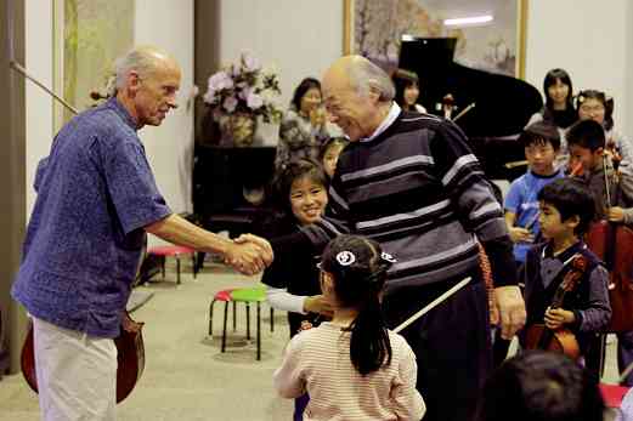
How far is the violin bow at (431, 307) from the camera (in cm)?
247.5
